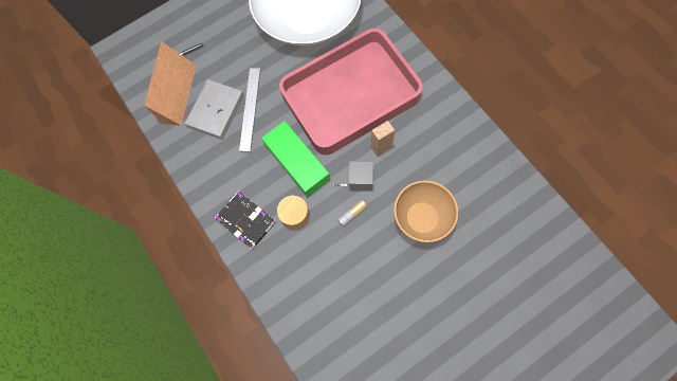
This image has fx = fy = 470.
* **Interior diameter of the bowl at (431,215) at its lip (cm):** 9.1
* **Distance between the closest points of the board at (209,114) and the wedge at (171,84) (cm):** 1.2
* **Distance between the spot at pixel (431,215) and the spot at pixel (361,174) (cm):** 13.1
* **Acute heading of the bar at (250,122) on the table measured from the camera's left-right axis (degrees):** 87
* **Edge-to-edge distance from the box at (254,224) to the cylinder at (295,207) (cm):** 0.8
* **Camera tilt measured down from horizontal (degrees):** 73
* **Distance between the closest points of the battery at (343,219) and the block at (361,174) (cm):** 1.8
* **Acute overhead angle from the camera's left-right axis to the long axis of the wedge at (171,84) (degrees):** 83
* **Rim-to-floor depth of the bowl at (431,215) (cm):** 4.2
